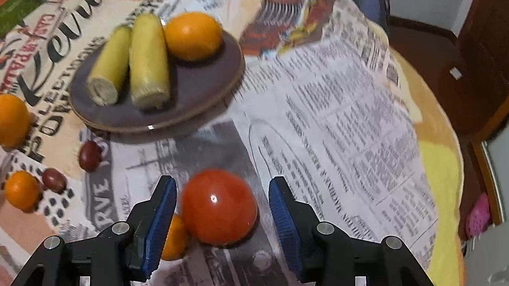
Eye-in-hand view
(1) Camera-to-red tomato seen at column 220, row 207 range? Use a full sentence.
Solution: The distance between the camera and the red tomato seen at column 220, row 207 comes out to 127 mm.
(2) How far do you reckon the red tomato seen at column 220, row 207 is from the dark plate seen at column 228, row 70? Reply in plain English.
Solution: Straight-line distance, the red tomato seen at column 220, row 207 to the dark plate seen at column 228, row 70: 142 mm.
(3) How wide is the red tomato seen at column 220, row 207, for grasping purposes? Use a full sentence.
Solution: From the image, the width of the red tomato seen at column 220, row 207 is estimated at 46 mm.
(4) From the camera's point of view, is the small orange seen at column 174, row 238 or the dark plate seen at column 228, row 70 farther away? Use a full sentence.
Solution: Given the dark plate seen at column 228, row 70 and the small orange seen at column 174, row 238, the farther one from the lens is the dark plate.
